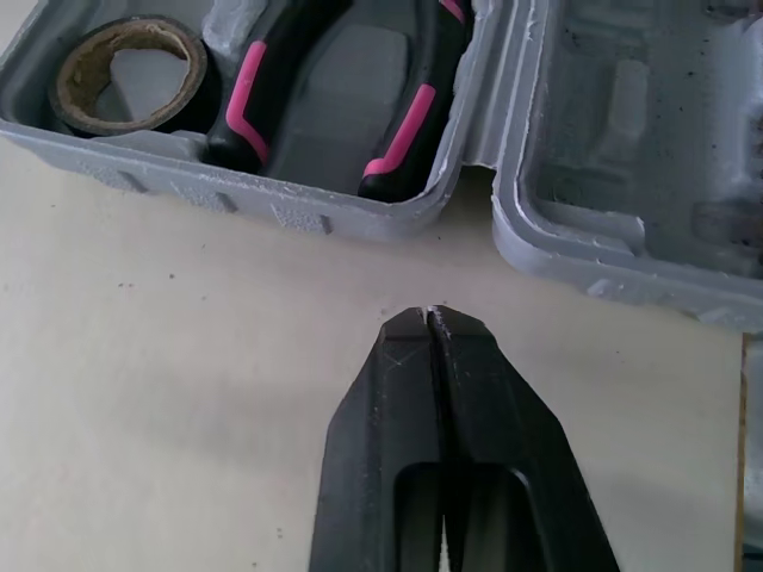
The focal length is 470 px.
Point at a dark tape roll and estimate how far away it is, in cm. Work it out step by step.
Position in the image: (84, 76)
Edge pixels: (55, 78), (217, 72)
Size in pixels = sqrt((217 - 55)^2 + (78 - 72)^2) = 162 px
Physical size ≈ 4.2 cm
Depth = focal length * physical size / size in pixels = 470 * 4.2 / 162 = 12.2 cm
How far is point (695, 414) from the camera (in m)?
0.102
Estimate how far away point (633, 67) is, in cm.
12.3
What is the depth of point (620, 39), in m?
0.130
